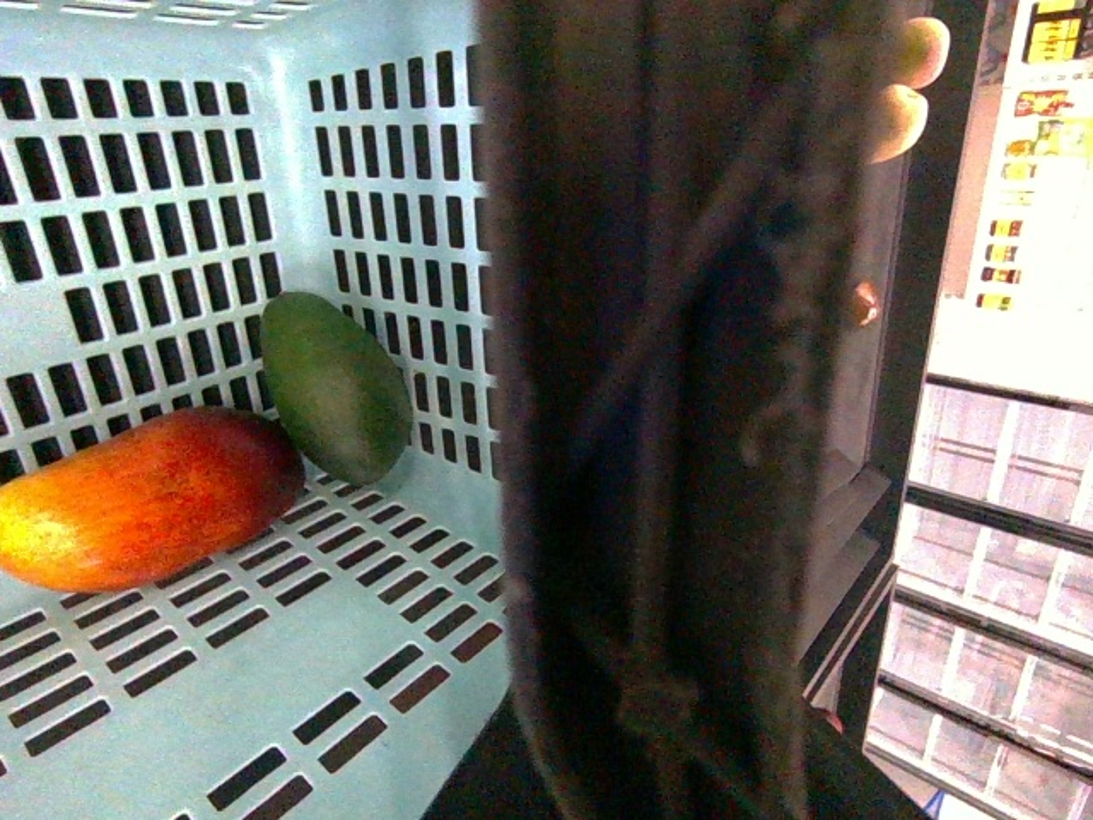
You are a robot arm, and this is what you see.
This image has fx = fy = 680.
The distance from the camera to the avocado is 29.5 cm.
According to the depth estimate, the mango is 25.5 cm from the camera.
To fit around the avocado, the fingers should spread 5.6 cm.
